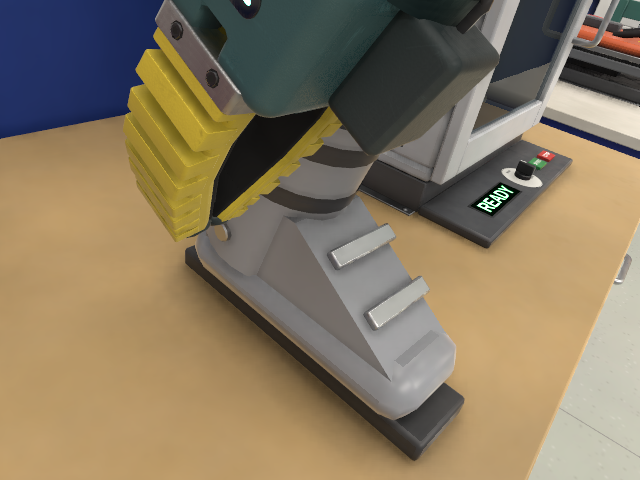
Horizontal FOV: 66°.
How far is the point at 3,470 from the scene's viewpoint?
1.054ft

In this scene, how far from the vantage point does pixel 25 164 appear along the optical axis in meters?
0.632

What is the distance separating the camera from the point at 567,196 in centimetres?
86.1

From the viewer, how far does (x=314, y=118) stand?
0.188m

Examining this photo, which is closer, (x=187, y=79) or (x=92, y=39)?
(x=187, y=79)

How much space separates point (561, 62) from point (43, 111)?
873 millimetres

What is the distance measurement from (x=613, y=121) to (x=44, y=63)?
1.352m

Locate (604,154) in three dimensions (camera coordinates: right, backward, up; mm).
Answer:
(627, -1093, 188)

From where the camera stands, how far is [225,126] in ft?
0.465

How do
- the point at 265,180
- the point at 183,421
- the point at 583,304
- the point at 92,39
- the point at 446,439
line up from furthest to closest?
the point at 92,39
the point at 583,304
the point at 446,439
the point at 183,421
the point at 265,180

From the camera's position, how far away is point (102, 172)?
0.649 metres

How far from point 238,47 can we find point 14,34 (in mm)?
689

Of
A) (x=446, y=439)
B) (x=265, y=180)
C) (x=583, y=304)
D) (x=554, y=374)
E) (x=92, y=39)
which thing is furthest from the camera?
(x=92, y=39)

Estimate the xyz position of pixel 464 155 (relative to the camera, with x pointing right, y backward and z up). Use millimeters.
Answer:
(201, -690, 118)

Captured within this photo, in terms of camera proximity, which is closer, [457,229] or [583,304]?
[583,304]

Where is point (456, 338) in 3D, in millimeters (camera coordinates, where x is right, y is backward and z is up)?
(139, -505, -100)

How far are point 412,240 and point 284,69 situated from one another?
55.0cm

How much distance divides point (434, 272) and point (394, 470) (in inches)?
10.79

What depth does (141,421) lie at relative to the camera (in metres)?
0.367

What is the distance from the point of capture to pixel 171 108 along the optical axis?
14.0 cm

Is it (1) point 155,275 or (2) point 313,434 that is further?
(1) point 155,275

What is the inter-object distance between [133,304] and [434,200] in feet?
1.450

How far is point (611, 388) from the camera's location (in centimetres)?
179.1
